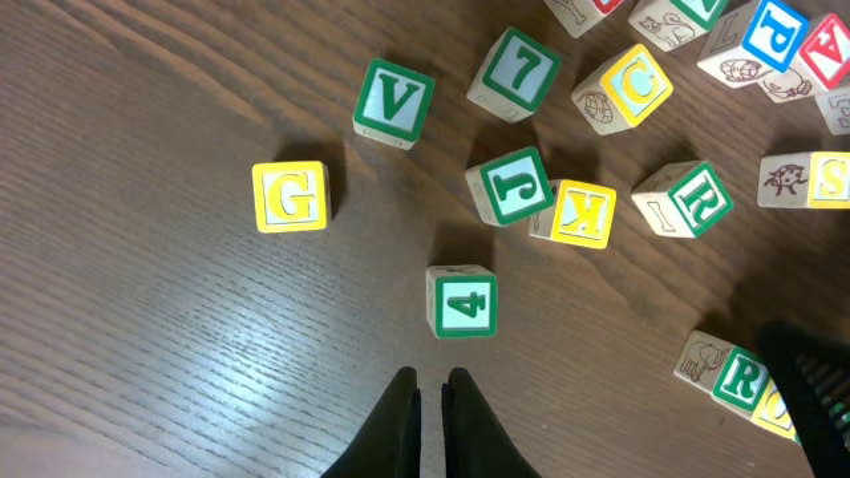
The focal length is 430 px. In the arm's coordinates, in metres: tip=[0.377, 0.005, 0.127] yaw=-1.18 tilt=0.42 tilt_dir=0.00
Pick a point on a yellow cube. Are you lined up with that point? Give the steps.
Yellow cube: pixel (574, 223)
Going straight down, the gripper lands at: (382, 285)
Gap right in the picture ≈ 0.091 m
Gap up in the picture ≈ 0.035 m
Picture right, in the arm's axes = (cos(yaw), sin(yaw)) = (cos(-1.18), sin(-1.18)) = (0.381, -0.925)
Picture up, in the arm's axes = (-sin(yaw), cos(yaw)) = (0.925, 0.381)
Move = gap right · picture right + gap up · picture up = 0.091 · (0.381, -0.925) + 0.035 · (0.925, 0.381) = (0.067, -0.071) m
Target = tip + move = (0.377, 0.005) + (0.067, -0.071) = (0.444, -0.066) m
Distance to move = √(0.067² + (-0.071)²) = 0.098 m
Lined up (within 0.02 m)? 0.098 ≥ 0.02, so no
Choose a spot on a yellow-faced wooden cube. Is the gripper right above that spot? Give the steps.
Yellow-faced wooden cube: pixel (290, 183)
Going straight down, the gripper lands at: (382, 285)
Gap right in the picture ≈ -0.043 m
Gap up in the picture ≈ 0.051 m
Picture right, in the arm's axes = (cos(yaw), sin(yaw)) = (cos(-1.18), sin(-1.18)) = (0.381, -0.925)
Picture up, in the arm's axes = (-sin(yaw), cos(yaw)) = (0.925, 0.381)
Move = gap right · picture right + gap up · picture up = -0.043 · (0.381, -0.925) + 0.051 · (0.925, 0.381) = (0.031, 0.059) m
Target = tip + move = (0.377, 0.005) + (0.031, 0.059) = (0.408, 0.064) m
Distance to move = √(0.031² + 0.059²) = 0.067 m
Lined up (within 0.02 m)? 0.067 ≥ 0.02, so no
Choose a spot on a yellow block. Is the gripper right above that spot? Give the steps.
Yellow block: pixel (830, 163)
Going straight down, the gripper lands at: (382, 285)
Gap right in the picture ≈ 0.235 m
Gap up in the picture ≈ 0.067 m
Picture right, in the arm's axes = (cos(yaw), sin(yaw)) = (cos(-1.18), sin(-1.18)) = (0.381, -0.925)
Picture up, in the arm's axes = (-sin(yaw), cos(yaw)) = (0.925, 0.381)
Move = gap right · picture right + gap up · picture up = 0.235 · (0.381, -0.925) + 0.067 · (0.925, 0.381) = (0.152, -0.192) m
Target = tip + move = (0.377, 0.005) + (0.152, -0.192) = (0.529, -0.187) m
Distance to move = √(0.152² + (-0.192)²) = 0.245 m
Lined up (within 0.02 m)? 0.245 ≥ 0.02, so no
